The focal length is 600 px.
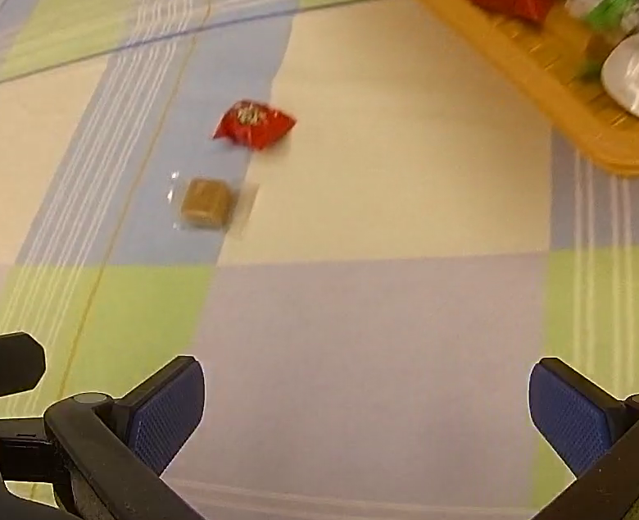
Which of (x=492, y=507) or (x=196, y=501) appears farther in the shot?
(x=196, y=501)

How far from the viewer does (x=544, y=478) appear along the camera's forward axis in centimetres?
18.8

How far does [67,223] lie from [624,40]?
30.9 cm

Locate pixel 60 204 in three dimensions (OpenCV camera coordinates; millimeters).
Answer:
(-158, -32, 350)

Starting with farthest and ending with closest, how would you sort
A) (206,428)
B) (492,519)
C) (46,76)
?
(46,76)
(206,428)
(492,519)

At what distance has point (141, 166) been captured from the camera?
0.338m

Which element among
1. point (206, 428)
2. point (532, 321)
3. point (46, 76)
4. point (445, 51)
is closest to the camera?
point (532, 321)

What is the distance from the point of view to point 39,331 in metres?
0.306

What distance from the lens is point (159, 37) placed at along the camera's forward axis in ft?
1.316

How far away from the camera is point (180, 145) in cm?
33.4

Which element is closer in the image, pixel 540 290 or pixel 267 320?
pixel 540 290

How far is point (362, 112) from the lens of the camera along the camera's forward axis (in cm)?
29.6

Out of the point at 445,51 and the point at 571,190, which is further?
the point at 445,51

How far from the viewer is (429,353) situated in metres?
0.226

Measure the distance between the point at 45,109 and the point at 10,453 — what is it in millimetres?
389

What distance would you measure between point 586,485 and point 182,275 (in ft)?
0.793

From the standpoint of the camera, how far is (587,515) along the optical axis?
0.202 ft

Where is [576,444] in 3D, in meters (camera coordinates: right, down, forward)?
(0.047, 0.035, 0.104)

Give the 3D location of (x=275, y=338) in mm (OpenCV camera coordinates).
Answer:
(-18, 32, 253)

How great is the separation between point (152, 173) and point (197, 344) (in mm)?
114

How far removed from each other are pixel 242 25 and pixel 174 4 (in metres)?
0.083

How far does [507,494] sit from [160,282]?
18.4cm

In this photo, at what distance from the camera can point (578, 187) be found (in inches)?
9.23
